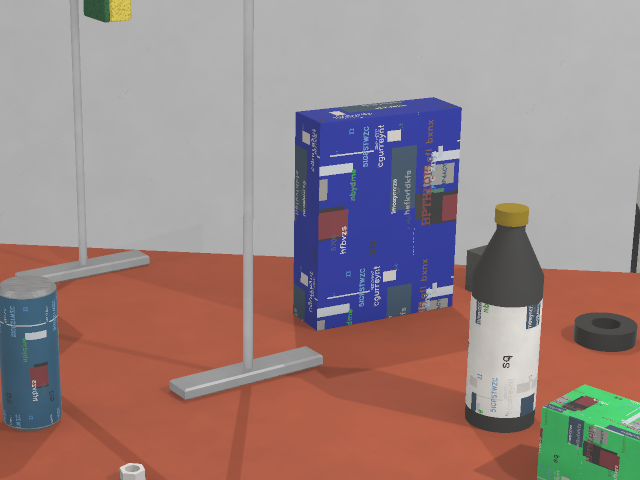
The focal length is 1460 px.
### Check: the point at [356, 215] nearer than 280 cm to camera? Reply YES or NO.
YES

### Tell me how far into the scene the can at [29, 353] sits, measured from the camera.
129 cm

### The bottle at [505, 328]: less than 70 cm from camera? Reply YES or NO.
NO

